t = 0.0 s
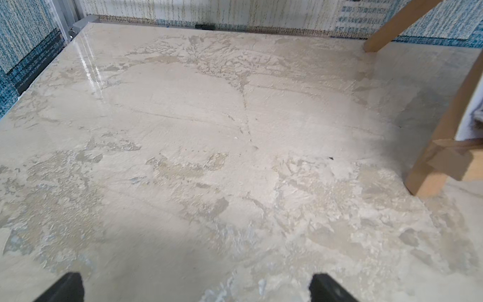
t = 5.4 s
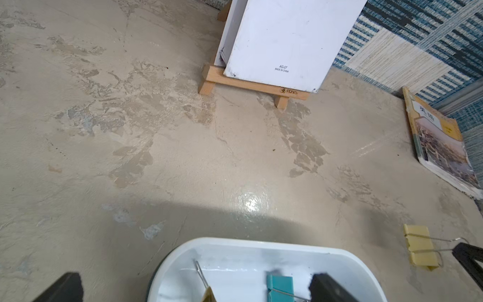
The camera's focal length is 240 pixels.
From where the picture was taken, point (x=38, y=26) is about 0.28m away.
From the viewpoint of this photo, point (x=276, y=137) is 0.42m away.
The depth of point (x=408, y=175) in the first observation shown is 0.23m.
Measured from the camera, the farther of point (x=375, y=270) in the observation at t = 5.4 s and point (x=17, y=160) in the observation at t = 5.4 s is point (x=375, y=270) in the observation at t = 5.4 s.
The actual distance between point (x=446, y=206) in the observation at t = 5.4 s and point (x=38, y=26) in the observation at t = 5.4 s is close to 0.81m.
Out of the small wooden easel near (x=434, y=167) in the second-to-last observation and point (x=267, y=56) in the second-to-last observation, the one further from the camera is point (x=267, y=56) in the second-to-last observation.
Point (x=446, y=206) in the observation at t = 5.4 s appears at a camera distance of 0.59m.
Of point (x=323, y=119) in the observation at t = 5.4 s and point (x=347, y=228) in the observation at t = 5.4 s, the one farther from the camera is point (x=323, y=119) in the observation at t = 5.4 s.
